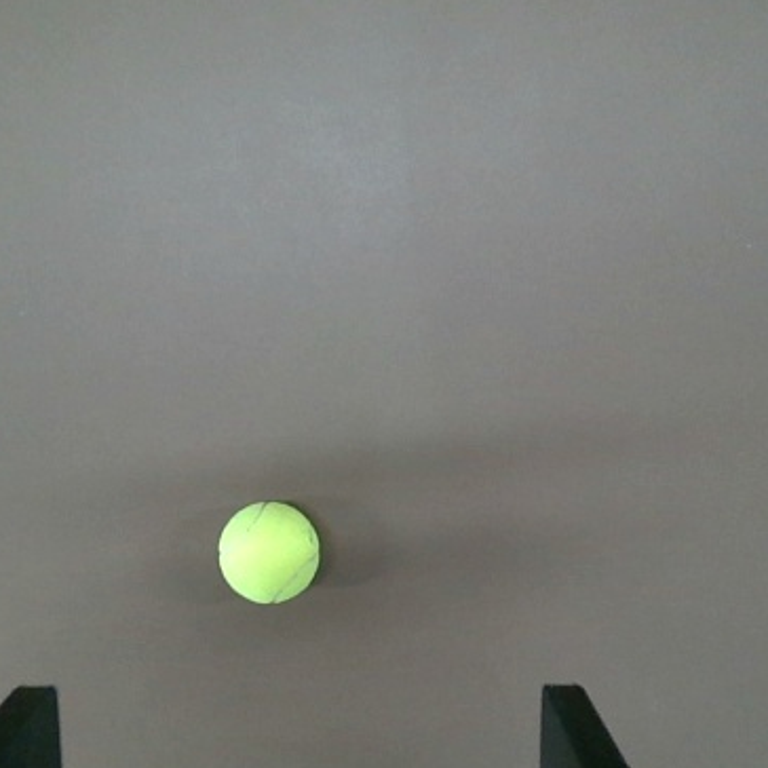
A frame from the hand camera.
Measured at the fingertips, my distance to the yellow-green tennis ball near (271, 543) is 0.351 meters.
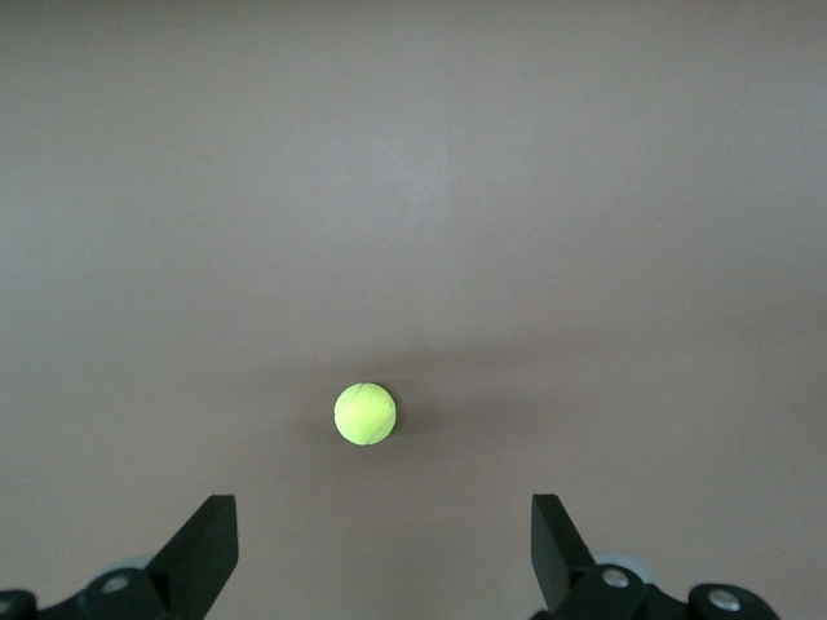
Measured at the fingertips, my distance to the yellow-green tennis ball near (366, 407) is 0.353 meters.
